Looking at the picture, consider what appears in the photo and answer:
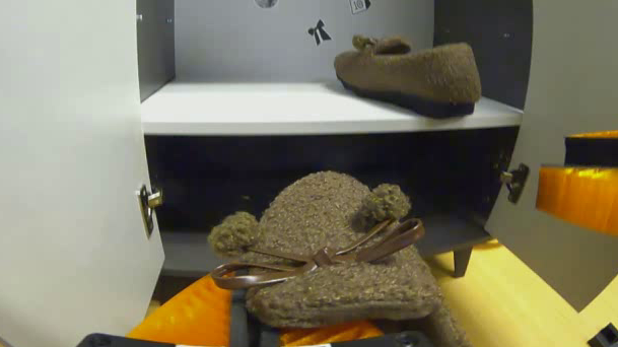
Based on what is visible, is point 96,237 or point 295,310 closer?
point 295,310

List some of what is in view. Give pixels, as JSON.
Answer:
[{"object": "wooden floor", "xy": [524, 339]}, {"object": "bow", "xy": [328, 253]}]

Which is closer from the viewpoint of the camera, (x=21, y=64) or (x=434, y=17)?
(x=21, y=64)

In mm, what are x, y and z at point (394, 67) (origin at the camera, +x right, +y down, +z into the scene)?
(99, -128, 335)

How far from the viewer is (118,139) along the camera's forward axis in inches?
8.49

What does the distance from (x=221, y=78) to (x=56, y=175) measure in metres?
0.430

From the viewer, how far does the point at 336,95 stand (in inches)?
16.34

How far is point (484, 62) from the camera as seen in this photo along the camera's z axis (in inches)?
16.96

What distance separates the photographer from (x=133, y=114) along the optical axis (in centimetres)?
24.7

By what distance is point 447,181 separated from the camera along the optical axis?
1.772ft

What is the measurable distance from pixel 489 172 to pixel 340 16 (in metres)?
0.386

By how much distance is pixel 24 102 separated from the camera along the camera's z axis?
0.100 meters

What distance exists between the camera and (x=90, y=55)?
0.158 metres

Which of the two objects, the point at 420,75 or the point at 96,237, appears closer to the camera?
the point at 96,237

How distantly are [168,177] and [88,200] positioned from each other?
1.207 ft

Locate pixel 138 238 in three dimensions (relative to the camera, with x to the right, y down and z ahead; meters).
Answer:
(-0.149, 0.074, 0.261)

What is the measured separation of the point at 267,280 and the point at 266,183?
1.411 ft

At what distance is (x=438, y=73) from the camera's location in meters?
0.291
